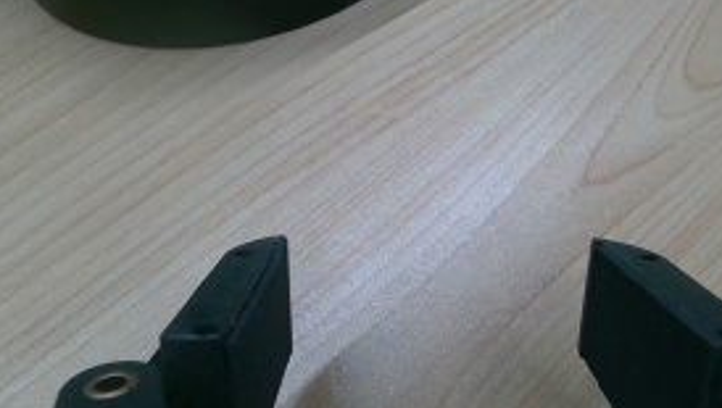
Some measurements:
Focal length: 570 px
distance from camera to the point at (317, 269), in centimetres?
12.9 cm
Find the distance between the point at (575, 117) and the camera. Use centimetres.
14.9 cm
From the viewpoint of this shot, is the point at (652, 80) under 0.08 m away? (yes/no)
no
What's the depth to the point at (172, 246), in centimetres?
13.6 cm
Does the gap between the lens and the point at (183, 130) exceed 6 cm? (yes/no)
yes
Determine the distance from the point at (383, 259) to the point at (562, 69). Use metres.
0.077 m
